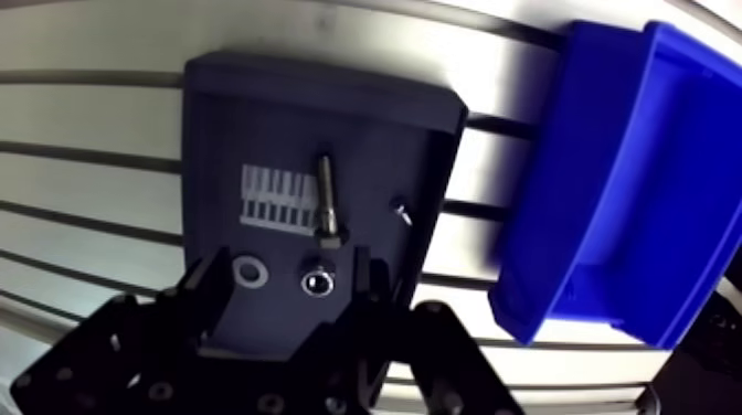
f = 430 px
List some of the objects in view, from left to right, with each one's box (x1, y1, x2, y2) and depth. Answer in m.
- small silver screw: [56, 368, 73, 381], 0.089 m
- small silver screw: [148, 382, 174, 402], 0.080 m
- dark gray tray: [182, 53, 467, 359], 0.203 m
- metal bolt: [317, 155, 338, 236], 0.213 m
- metal bolt: [391, 199, 413, 226], 0.217 m
- blue plastic bin: [489, 22, 742, 348], 0.227 m

